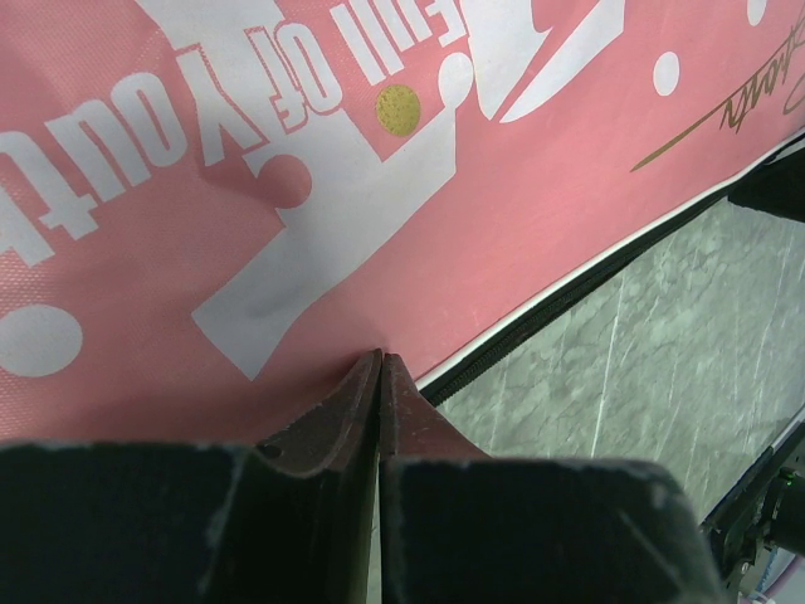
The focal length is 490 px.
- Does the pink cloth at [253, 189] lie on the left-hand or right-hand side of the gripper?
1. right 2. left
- 2. left
